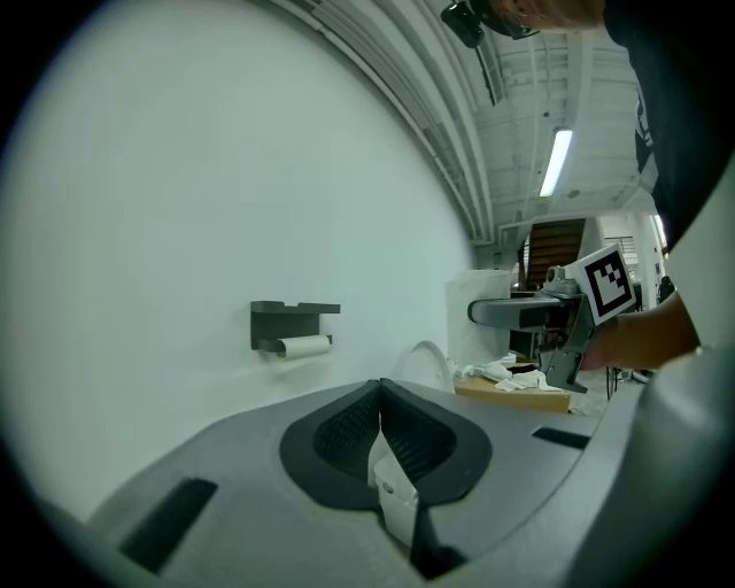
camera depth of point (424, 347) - 67.2 cm.
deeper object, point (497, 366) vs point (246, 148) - Point (497, 366).
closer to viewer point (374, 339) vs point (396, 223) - Point (374, 339).
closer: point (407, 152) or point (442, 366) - Point (442, 366).
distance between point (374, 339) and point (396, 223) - 55.9 cm.
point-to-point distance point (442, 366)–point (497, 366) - 59.0 cm.
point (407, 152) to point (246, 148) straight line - 117.2 cm.
